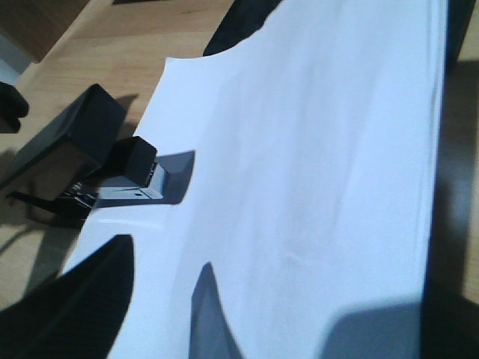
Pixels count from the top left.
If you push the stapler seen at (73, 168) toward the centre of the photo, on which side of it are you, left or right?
left

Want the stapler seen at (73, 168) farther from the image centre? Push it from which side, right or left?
right

